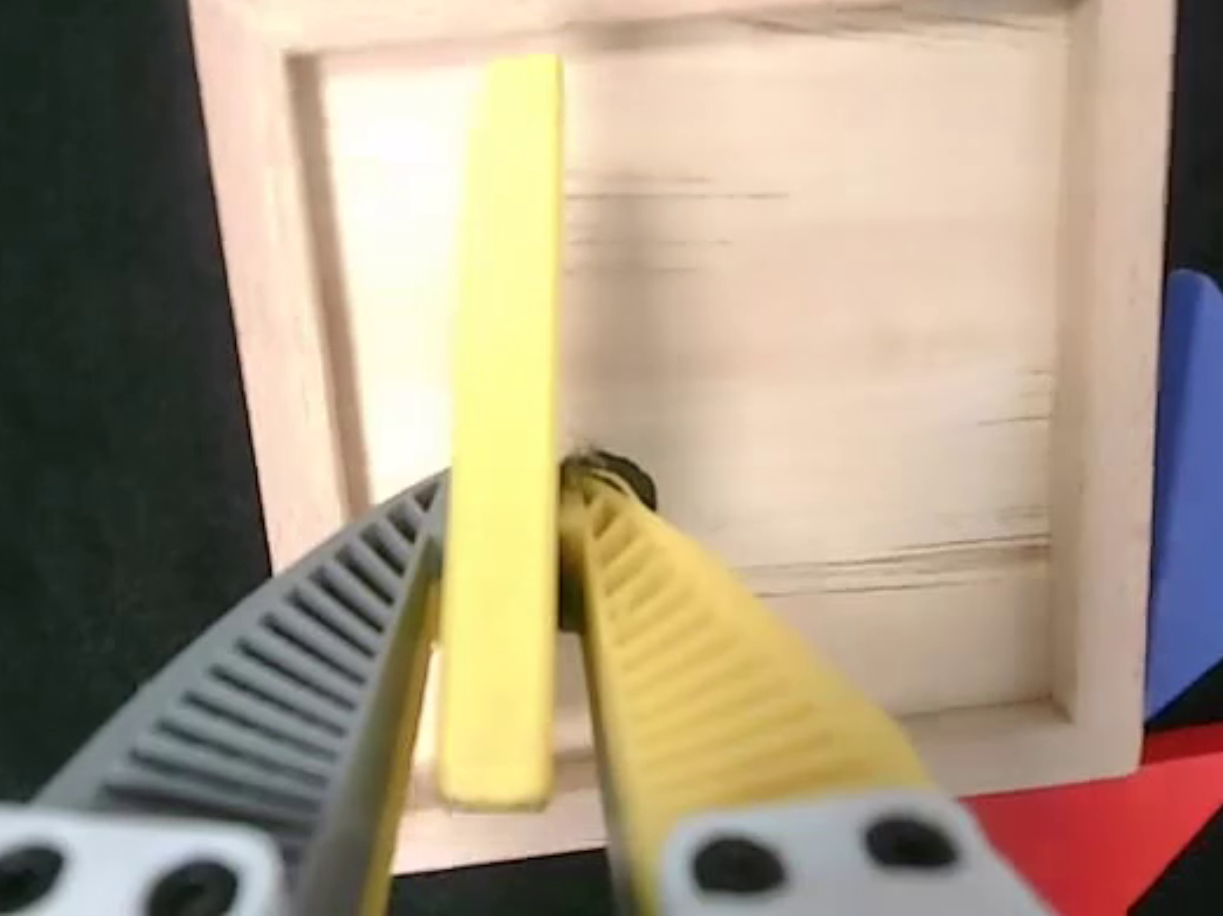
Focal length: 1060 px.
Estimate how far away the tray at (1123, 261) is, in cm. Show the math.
True size ≈ 11.9 cm
Edges: (248, 406), (1157, 334)
Size in the image = sqrt((1157 - 248)^2 + (406 - 334)^2) = 912 px
Distance from the camera = focal length * true size / size in the image = 1060 * 11.9 / 912 = 13.8 cm
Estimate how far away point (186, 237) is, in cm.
14.1
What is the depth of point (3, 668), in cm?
14.9
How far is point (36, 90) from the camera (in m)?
0.14
